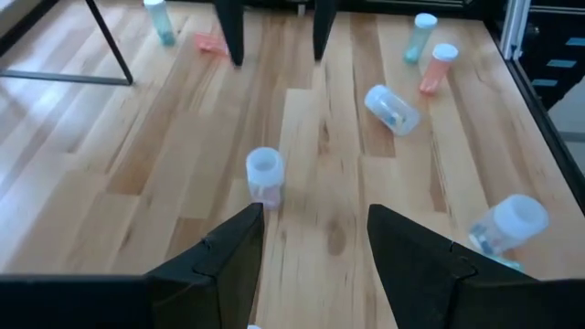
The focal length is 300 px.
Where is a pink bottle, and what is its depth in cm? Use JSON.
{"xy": [445, 53], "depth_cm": 34.1}
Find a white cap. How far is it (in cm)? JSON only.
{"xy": [521, 215], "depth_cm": 22.7}
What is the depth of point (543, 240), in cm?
27.8
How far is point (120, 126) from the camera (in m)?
0.346
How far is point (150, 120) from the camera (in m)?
0.352
